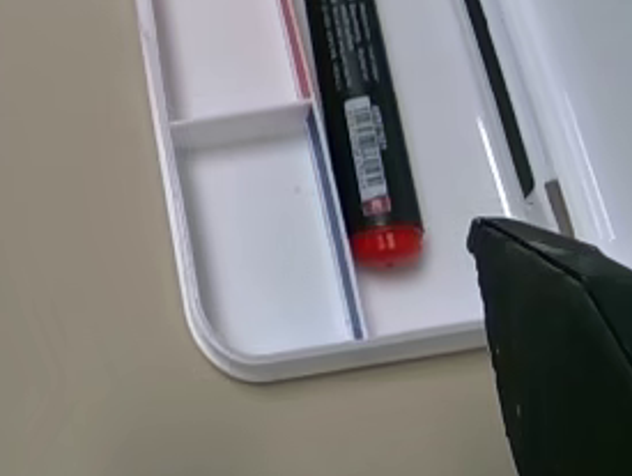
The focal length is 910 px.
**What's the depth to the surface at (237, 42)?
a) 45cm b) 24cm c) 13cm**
b)

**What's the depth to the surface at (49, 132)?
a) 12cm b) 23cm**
b)

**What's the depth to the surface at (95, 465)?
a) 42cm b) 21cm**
b)

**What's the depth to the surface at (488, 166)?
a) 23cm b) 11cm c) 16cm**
a)

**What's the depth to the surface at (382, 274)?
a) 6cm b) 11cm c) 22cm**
c)

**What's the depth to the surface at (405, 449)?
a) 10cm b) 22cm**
b)

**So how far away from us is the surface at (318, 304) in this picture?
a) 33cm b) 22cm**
b)

